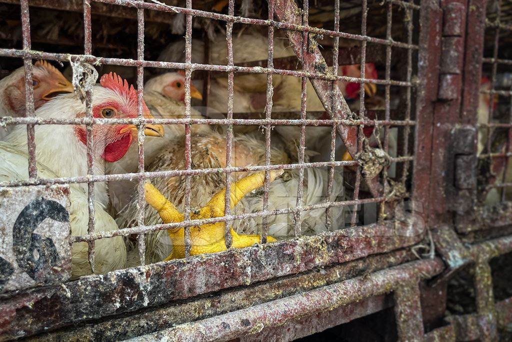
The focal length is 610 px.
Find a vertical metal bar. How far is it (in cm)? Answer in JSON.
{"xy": [409, 88], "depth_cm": 73.3}
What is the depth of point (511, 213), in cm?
83.1
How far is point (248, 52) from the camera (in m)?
0.931
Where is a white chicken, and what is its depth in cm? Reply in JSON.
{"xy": [215, 182], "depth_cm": 74.7}
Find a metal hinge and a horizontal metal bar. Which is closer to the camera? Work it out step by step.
Metal hinge: at (462, 169), depth ~ 76.0 cm
Horizontal metal bar: at (223, 218), depth ~ 58.3 cm
Depths: 58.3 < 76.0
Answer: horizontal metal bar
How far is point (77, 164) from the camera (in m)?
0.676
